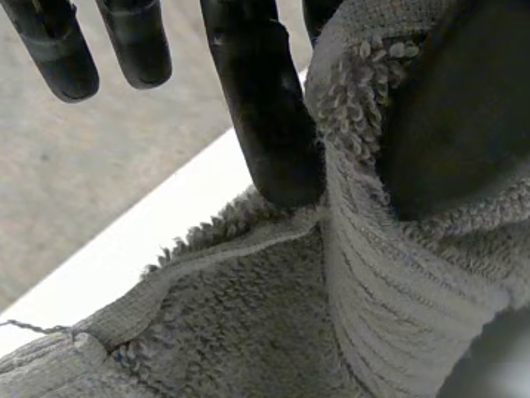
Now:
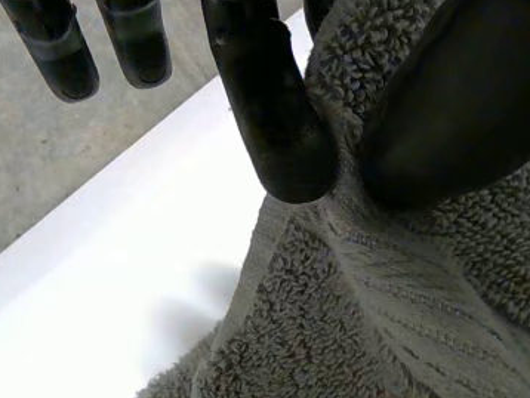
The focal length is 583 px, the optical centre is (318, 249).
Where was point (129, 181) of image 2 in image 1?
[178, 197]
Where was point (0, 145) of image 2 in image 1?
[81, 166]
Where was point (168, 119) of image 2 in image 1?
[212, 146]
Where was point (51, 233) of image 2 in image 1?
[117, 236]
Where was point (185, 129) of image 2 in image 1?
[223, 156]
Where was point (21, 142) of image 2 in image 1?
[97, 164]
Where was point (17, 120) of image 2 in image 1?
[94, 147]
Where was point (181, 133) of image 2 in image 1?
[220, 160]
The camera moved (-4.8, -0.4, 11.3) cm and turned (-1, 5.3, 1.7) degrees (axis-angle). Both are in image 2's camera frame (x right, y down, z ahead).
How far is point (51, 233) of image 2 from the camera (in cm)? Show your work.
In image 1: (117, 236)
Lens distortion: small
Corrected for the turn = (117, 236) rotated by (1, -5.3, -1.7) degrees = (54, 232)
Disparity in x = 54 - 51 = 3 px, too small to triangulate
Depth by eye ≈ 46.9 cm
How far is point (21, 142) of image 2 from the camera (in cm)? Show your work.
In image 1: (97, 164)
Lens distortion: small
Corrected for the turn = (97, 164) rotated by (1, -5.3, -1.7) degrees = (29, 158)
Disparity in y = 158 - 142 = 16 px
Pixels from centre = 158 - 249 = -91 px
Depth = (focal length × move down - pixels from centre × move ahead) / disparity = (583 × (-0.4) - (-91) × 11.3) / 16 = (-233.2 - (-1028.3)) / 16 = 795.1 / 16 = 49.7 cm
